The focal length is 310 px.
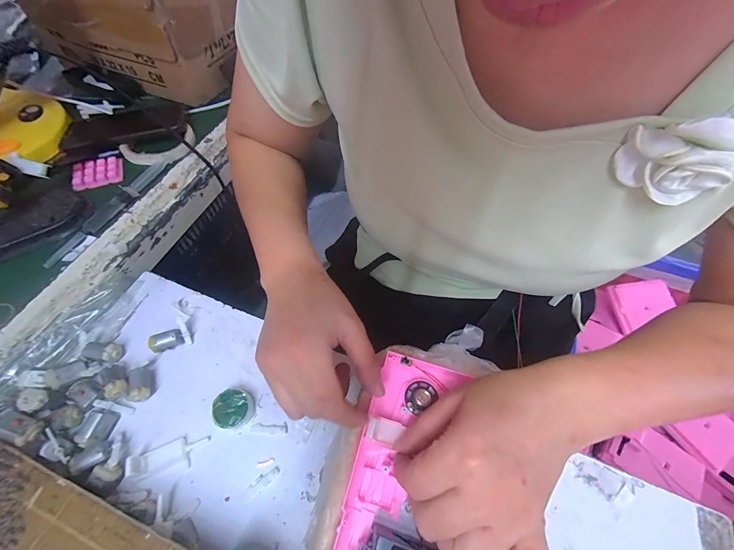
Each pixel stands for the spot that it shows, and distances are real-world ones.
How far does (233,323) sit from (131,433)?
124 mm

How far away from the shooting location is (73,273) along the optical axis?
0.336 m

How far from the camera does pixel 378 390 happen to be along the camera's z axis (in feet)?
0.787

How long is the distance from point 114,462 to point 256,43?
14.00 inches

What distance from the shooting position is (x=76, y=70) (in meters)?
0.511

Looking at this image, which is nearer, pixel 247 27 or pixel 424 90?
pixel 424 90

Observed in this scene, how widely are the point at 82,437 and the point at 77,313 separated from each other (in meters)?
0.123

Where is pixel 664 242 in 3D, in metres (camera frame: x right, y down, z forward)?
(0.200, -0.021, 0.209)

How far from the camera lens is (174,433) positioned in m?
0.276

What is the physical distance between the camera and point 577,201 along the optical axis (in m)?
0.209

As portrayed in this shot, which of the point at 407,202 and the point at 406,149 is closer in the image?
the point at 406,149

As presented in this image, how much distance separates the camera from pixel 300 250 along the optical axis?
281mm

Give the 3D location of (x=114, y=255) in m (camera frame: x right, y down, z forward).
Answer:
(-0.282, -0.021, 0.348)

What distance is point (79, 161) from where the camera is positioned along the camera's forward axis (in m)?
0.433

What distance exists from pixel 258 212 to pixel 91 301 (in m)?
0.202

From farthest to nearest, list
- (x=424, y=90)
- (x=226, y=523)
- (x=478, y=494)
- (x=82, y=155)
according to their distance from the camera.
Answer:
(x=82, y=155)
(x=226, y=523)
(x=424, y=90)
(x=478, y=494)

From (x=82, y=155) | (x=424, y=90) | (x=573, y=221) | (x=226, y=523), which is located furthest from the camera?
(x=82, y=155)

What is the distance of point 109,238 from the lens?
1.182 ft

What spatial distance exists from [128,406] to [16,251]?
0.790ft

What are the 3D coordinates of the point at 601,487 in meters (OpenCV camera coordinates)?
(0.201, 0.183, 0.267)

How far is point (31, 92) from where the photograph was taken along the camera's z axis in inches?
18.66

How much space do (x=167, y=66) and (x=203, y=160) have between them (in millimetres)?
169

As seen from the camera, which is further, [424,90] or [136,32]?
[136,32]
